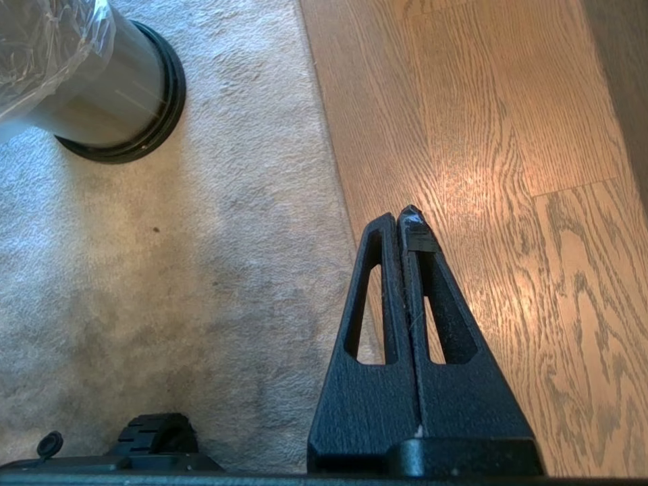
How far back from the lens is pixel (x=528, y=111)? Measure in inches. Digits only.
24.4
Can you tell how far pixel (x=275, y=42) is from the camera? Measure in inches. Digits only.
26.8
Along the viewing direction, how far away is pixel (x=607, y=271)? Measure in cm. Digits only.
59.3
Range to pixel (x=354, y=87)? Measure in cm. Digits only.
66.1
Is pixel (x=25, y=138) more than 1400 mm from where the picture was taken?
no
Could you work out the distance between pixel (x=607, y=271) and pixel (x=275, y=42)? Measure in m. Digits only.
0.608
